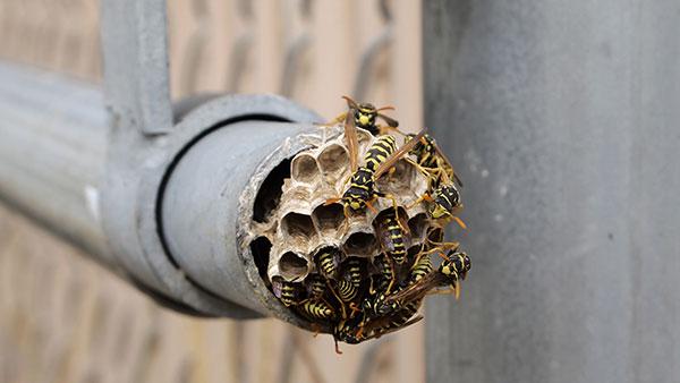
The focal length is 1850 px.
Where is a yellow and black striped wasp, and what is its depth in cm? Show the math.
Position in the image: (370, 169)
Endpoints: (346, 214), (387, 135)
Size in the image = sqrt((387 - 346)^2 + (214 - 135)^2) = 89 px
Physical size: about 1.4 cm
Distance from the camera = focal length * physical size / size in the image = 1850 * 1.4 / 89 = 29.1 cm
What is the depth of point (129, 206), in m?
0.334
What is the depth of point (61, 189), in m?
0.378
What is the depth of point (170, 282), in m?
0.330
